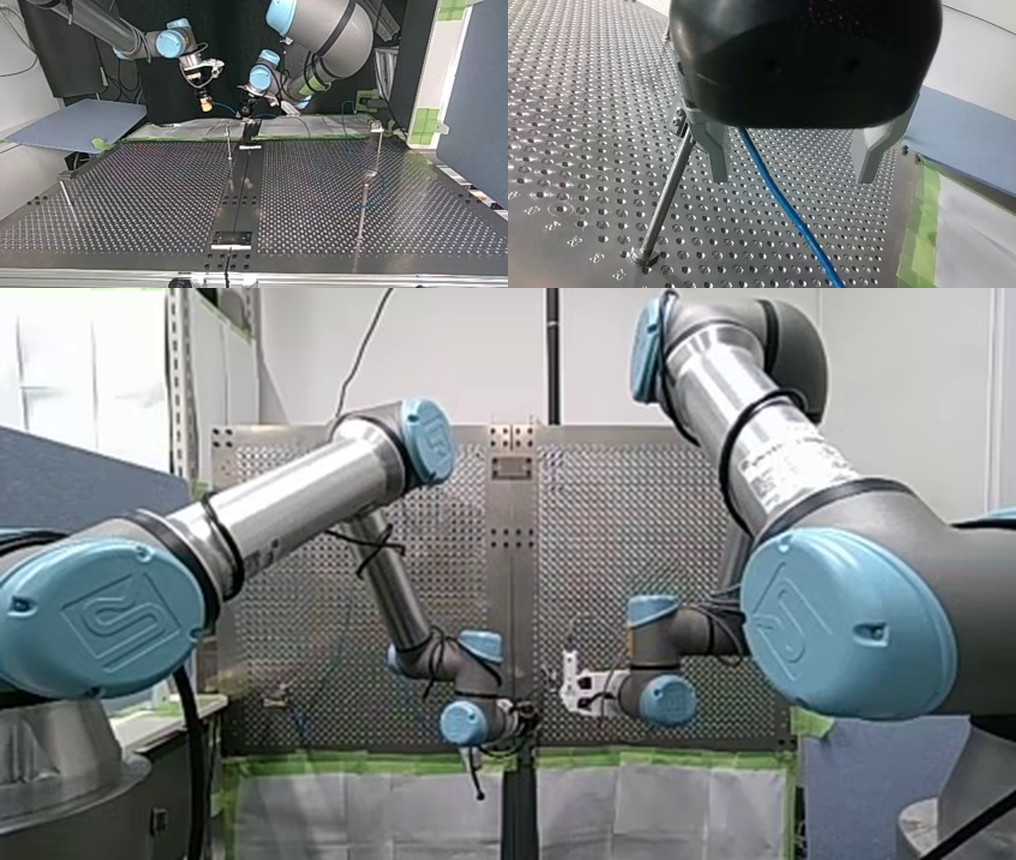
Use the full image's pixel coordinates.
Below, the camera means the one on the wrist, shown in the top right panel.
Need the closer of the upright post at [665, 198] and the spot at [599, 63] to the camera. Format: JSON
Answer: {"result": "upright post at [665, 198]"}
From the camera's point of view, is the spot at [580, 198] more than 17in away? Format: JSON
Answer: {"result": false}
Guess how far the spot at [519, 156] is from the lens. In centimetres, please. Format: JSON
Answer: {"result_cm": 29.6}
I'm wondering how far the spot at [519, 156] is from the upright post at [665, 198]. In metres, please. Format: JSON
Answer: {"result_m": 0.149}
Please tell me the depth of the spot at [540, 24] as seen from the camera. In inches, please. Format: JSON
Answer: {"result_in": 21.4}
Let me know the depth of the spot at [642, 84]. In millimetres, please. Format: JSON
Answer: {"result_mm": 512}
